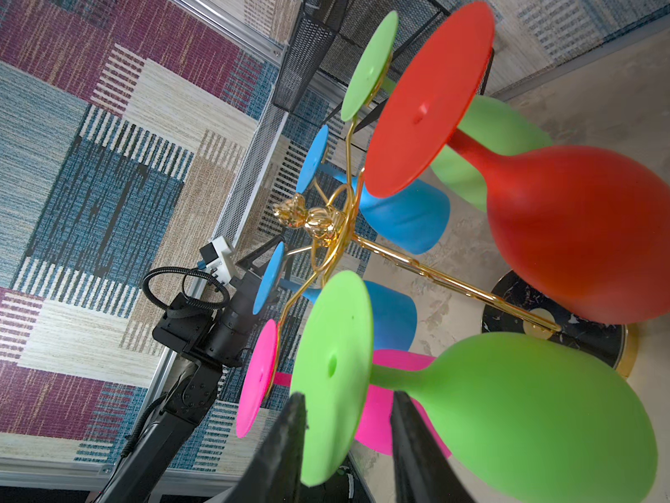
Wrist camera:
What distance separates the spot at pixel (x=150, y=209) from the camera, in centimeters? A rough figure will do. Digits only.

68

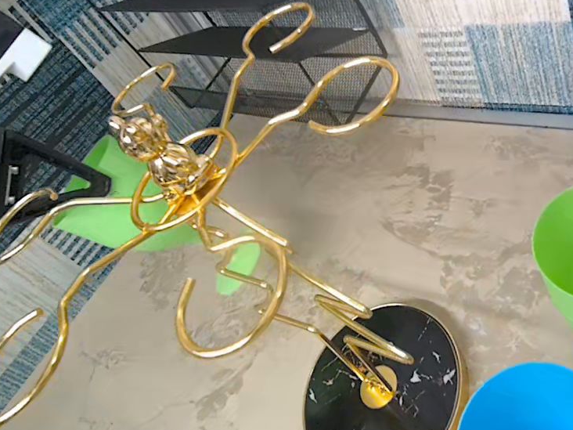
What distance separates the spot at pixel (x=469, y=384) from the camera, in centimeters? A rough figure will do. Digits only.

45

